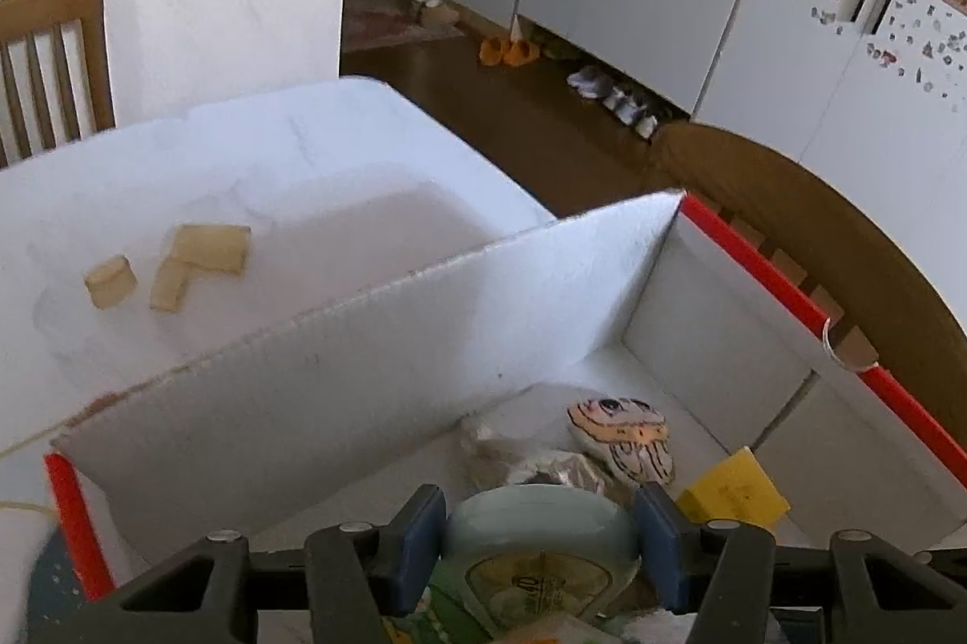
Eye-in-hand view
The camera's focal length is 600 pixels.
Operator: Which side should I shove the yellow carton at (735, 498) from, left or right, so it slides out of the frame across the more distant side edge?
A) right B) left
Robot: A
Operator: If the camera moved only as far as the flat cartoon plush is away, would it still fall short of the pale green bottle at (538, 530)?
A) no B) yes
Robot: A
Operator: To make the flat cartoon plush as far from the camera as the pale green bottle at (538, 530), which way would the flat cartoon plush need to move, toward the camera or away from the camera?
A) toward the camera B) away from the camera
Robot: A
Operator: In a vertically flipped version of this photo, is the yellow carton at (735, 498) on the right or left?
A) left B) right
Robot: B
